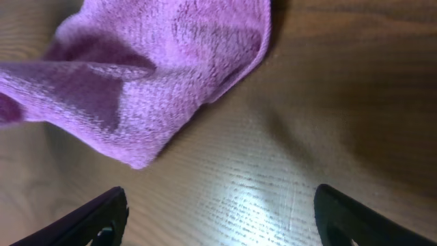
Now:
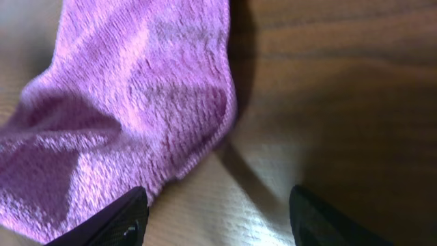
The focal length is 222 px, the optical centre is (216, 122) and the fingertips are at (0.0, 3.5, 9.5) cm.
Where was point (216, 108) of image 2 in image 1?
[254, 45]
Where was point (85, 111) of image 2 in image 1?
[121, 50]
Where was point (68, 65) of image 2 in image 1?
[110, 6]
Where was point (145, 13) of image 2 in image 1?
out of view
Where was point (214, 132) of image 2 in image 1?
[248, 64]
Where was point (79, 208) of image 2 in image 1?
[130, 120]
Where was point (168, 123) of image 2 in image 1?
[214, 51]
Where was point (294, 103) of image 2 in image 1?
[312, 46]
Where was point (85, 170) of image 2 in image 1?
[132, 93]
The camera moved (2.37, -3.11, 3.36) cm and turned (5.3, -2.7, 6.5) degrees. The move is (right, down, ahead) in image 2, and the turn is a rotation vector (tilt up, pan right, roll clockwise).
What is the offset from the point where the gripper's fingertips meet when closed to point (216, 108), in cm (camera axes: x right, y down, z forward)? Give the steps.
Same point in image 1: (254, 45)
Lens distortion: small
Corrected for the turn = (254, 45) rotated by (-5.3, 2.7, -6.5) degrees = (256, 63)
Shift in y = 63 - 108 = -45 px
Pixels from centre = 63 - 122 = -59 px
Depth = (focal length × move down - pixels from centre × move ahead) / shift = (222 × (-3.11) - (-59) × 3.36) / (-45) = (-690.42 - (-198.24)) / (-45) = -492.18 / (-45) = 10.9 cm
Right of the camera = (x - centre x) × depth / focal length = (216 - 216) × 10.9 / 222 = 0.0 cm
Down from the camera = (y - centre y) × depth / focal length = (108 - 122) × 10.9 / 222 = -0.7 cm
Offset = (right, down, depth) - fingertips = (0.0, -0.7, 10.9) - (0.0, 3.5, 9.5) = (0.0, -4.2, 1.4) cm
Would the fingertips close on that exact spot? no
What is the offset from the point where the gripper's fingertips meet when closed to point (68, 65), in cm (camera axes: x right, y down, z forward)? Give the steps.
Same point in image 1: (110, 6)
Lens distortion: small
Corrected for the turn = (110, 6) rotated by (-5.3, 2.7, -6.5) degrees = (116, 44)
Shift in x = 116 - 68 = 48 px
Pixels from centre = 116 - 216 = -100 px
Depth = (focal length × move right - pixels from centre × move ahead) / shift = (222 × 2.37 - (-100) × 3.36) / 48 = (526.14 - (-336)) / 48 = 862.14 / 48 = 18.0 cm
Right of the camera = (x - centre x) × depth / focal length = (68 - 216) × 18.0 / 222 = -12.0 cm
Down from the camera = (y - centre y) × depth / focal length = (65 - 122) × 18.0 / 222 = -4.6 cm
Offset = (right, down, depth) - fingertips = (-12.0, -4.6, 18.0) - (0.0, 3.5, 9.5) = (-12.0, -8.1, 8.5) cm
Would the fingertips close on that exact spot? no
